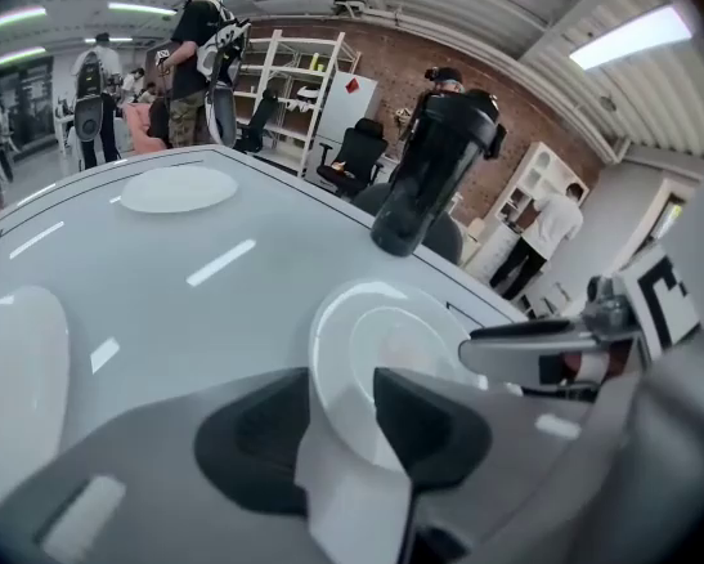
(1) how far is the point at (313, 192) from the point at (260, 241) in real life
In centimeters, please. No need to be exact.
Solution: 17 cm.
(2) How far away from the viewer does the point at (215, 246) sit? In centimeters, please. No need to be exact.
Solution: 15 cm.
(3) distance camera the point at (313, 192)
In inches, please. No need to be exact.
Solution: 12 in.
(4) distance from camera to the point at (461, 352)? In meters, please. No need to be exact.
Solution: 0.14 m.
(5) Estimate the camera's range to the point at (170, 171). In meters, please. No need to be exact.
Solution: 0.19 m.
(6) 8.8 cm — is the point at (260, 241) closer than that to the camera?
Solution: No.
